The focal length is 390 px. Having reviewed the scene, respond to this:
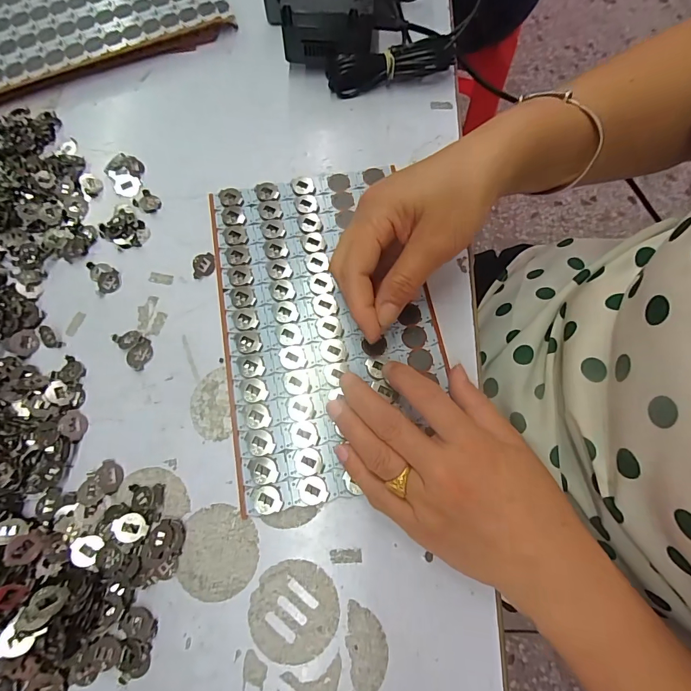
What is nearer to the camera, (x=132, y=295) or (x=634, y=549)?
(x=634, y=549)

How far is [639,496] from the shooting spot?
20.3cm

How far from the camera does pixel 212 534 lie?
251 mm

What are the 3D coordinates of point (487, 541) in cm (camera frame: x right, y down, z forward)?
(7.7, 10.6, 21.1)

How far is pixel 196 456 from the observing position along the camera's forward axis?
0.266 metres

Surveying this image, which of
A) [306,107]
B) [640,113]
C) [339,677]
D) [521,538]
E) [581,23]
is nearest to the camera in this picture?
[521,538]

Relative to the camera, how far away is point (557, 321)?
0.305 meters

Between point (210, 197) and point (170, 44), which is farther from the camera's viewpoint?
point (170, 44)

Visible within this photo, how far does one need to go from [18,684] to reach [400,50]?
0.520 m

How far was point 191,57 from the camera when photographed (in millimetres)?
378

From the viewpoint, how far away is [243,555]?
24.6 centimetres

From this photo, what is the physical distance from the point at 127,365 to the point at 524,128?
1.011 feet

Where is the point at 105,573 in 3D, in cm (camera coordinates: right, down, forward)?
(-14.6, 13.9, 23.7)

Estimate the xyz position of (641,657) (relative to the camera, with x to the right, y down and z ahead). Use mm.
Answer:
(144, 152, 190)

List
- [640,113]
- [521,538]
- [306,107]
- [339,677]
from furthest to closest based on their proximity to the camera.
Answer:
[306,107]
[640,113]
[339,677]
[521,538]

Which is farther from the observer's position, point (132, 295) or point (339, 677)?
point (132, 295)

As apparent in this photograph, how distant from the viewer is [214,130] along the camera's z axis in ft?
1.154

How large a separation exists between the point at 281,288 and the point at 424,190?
4.97 inches

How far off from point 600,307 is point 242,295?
0.253 meters

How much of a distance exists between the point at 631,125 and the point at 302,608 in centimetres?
38.6

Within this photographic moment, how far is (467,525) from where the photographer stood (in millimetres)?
214

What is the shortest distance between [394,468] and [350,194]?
0.223 meters

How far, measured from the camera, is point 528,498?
21.0 cm
